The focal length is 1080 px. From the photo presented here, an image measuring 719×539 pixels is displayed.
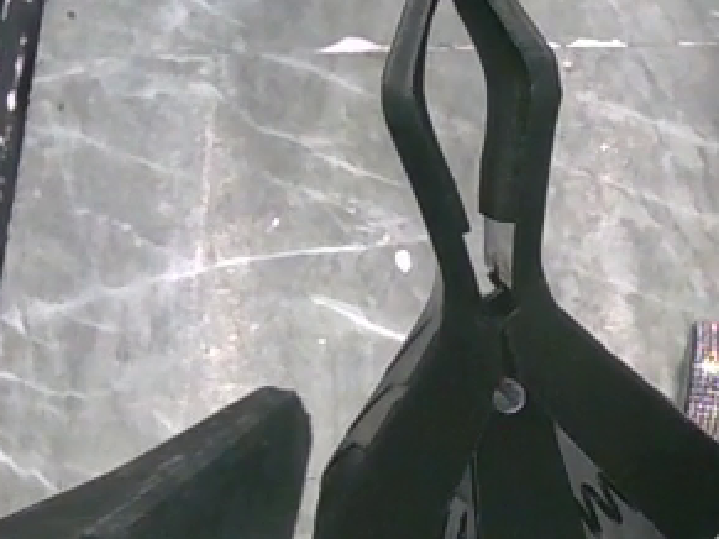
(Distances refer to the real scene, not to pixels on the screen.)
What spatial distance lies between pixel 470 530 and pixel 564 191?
9.74 inches

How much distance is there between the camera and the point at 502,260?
11.8 centimetres

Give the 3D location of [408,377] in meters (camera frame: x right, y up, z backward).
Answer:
(0.006, -0.012, -0.122)

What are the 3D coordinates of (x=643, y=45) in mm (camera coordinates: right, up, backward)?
(106, 83, -388)

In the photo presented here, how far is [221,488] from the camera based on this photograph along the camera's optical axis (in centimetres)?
12.5

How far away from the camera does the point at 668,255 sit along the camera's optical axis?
0.356 metres

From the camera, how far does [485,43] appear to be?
116 mm

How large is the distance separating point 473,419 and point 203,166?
0.284 m

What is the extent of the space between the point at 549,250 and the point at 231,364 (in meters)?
0.112

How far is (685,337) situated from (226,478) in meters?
0.249

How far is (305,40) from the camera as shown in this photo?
40.8 centimetres

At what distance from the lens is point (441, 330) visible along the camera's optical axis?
0.392ft

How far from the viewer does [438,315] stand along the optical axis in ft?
0.397

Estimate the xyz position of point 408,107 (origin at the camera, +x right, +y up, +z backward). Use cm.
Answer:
(0.5, 1.7, -11.2)

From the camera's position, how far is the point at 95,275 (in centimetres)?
38.3

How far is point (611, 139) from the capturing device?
37.6 cm
